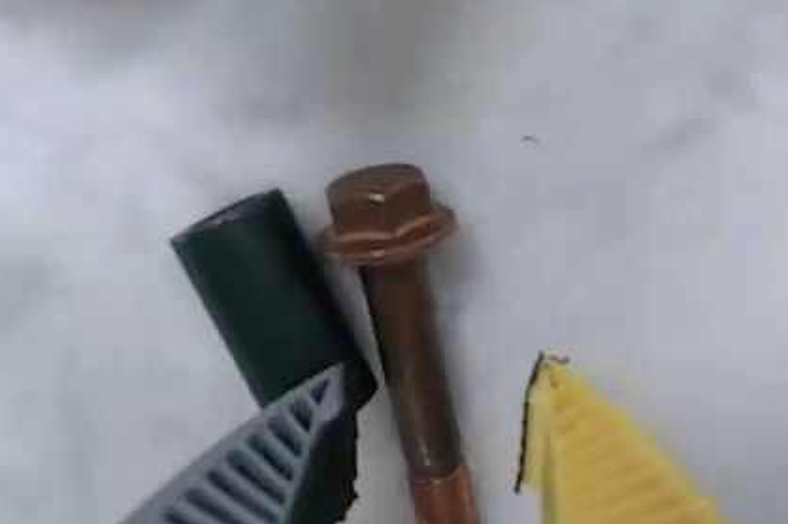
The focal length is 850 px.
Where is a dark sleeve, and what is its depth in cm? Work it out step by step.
Pixel: (266, 296)
Edge pixels: (222, 340), (330, 286)
Size in pixels = sqrt((330 - 222)**2 + (340 - 286)**2) = 121 px
True size ~ 1.8 cm
Depth = focal length * true size / size in pixels = 850 * 1.8 / 121 = 12.6 cm
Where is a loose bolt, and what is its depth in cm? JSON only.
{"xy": [411, 370], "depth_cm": 13.3}
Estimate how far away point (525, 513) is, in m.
0.144
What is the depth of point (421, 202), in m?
0.126
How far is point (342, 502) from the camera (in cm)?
11.7
